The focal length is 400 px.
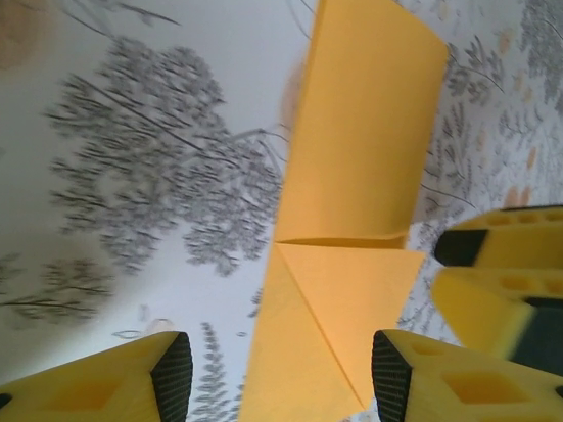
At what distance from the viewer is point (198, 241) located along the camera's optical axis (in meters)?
0.118

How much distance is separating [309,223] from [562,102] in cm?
37.0

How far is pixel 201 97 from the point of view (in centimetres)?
10.9

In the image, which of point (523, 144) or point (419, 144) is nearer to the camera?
point (419, 144)

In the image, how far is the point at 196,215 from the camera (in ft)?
0.380

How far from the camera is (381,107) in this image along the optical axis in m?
0.171

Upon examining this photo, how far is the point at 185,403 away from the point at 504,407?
0.211 ft

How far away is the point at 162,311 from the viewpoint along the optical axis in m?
0.115

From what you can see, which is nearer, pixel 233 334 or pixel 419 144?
pixel 233 334

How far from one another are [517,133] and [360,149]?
0.687 ft

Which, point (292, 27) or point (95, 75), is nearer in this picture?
point (95, 75)

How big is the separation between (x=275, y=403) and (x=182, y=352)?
90 millimetres

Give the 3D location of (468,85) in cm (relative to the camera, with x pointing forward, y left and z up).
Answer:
(22.9, -10.8, 7.3)

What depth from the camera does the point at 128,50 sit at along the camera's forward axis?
0.302 feet

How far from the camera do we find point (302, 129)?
13.9 centimetres

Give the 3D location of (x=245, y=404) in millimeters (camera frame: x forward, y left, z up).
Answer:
(149, 13, -72)

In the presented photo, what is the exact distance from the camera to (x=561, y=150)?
0.426 meters

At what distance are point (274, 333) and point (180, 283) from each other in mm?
51

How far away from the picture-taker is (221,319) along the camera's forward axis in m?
0.132

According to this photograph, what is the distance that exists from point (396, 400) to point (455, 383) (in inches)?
0.50

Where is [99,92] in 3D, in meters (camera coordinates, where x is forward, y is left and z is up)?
(0.090, 0.042, 0.027)

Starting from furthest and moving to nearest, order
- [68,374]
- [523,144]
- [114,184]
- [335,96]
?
[523,144], [335,96], [114,184], [68,374]

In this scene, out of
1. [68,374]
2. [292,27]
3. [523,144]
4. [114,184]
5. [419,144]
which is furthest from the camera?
[523,144]
